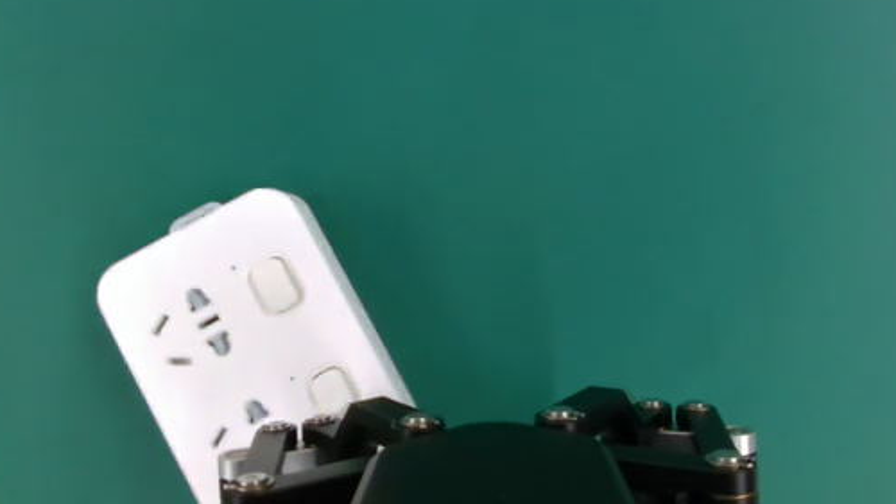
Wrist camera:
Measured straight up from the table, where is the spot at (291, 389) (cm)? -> Its height is 2.7 centimeters.
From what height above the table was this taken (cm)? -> It's 30.6 centimeters up.
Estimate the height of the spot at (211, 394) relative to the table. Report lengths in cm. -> It's 2.7 centimeters up.
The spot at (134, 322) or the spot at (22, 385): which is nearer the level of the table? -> It's the spot at (22, 385).
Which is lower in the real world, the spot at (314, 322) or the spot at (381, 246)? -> It's the spot at (381, 246).
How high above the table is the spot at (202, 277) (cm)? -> It's 2.8 centimeters up.
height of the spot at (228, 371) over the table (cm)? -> It's 2.7 centimeters up.
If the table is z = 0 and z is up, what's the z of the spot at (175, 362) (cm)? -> Its height is 2.7 centimeters.
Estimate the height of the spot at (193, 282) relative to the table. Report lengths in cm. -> It's 2.7 centimeters up.
